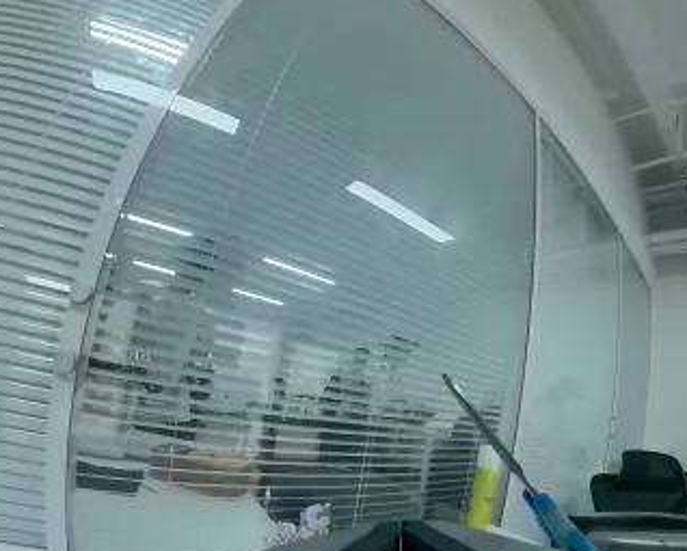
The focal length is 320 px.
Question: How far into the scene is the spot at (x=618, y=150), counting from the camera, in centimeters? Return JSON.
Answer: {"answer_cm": 212.5}

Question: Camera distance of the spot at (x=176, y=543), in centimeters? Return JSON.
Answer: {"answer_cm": 37.9}

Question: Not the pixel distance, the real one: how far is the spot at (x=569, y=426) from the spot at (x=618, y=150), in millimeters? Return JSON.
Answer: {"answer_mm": 2362}

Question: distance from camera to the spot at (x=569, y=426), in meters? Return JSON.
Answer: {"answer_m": 1.045}

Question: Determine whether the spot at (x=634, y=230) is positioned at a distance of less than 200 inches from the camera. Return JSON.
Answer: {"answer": true}

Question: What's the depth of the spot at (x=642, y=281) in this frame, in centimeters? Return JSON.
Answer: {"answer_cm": 207.2}

